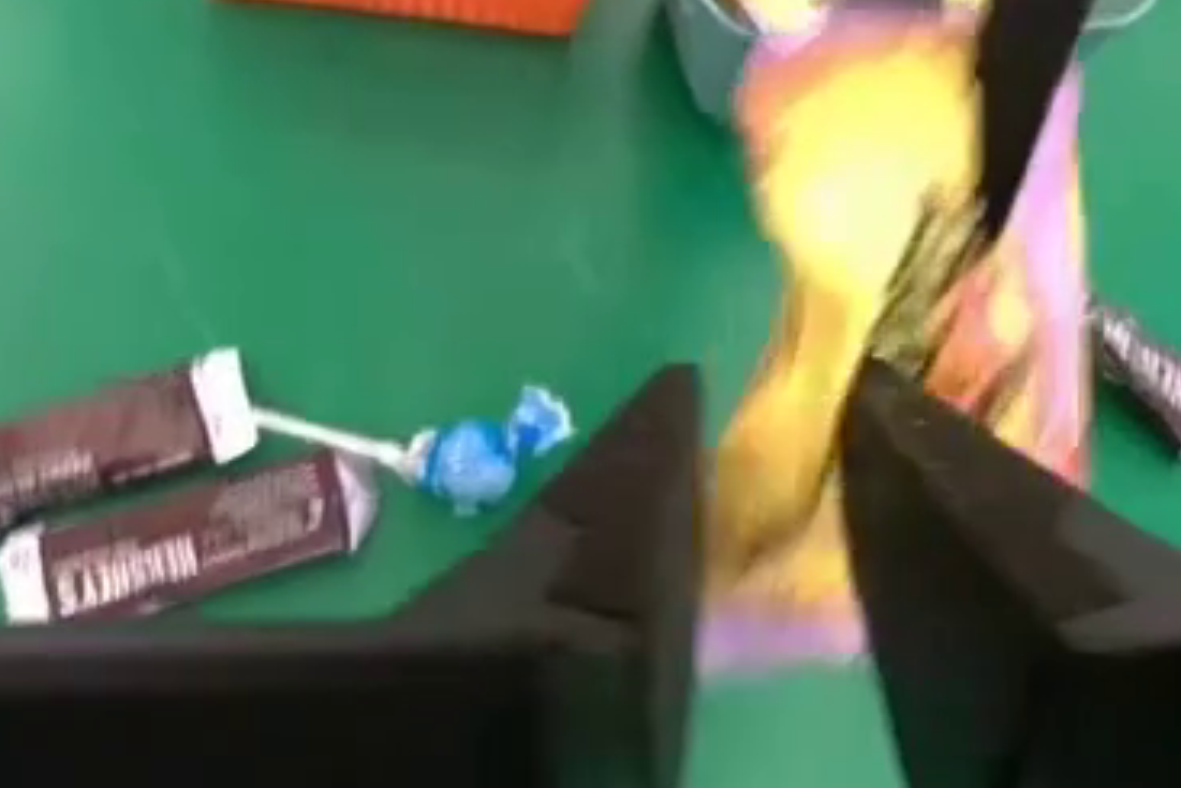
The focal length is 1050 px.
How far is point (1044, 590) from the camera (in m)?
0.063
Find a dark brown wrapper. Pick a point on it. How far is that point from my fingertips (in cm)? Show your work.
Where the fingertips would meet: pixel (763, 433), depth ≈ 10.9 cm
Dark brown wrapper: pixel (120, 564), depth ≈ 24.8 cm
Ahead = object depth - fingertip depth = 24.8 - 10.9 = 13.9 cm
Right of the fingertips ≈ -13.9 cm
Down from the fingertips ≈ 5.5 cm
Straight-line distance = √(ahead² + right² + down²) = √(13.9² + (-13.9)² + 5.5²) = 20.4 cm
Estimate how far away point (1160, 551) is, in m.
0.067
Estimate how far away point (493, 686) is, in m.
0.035
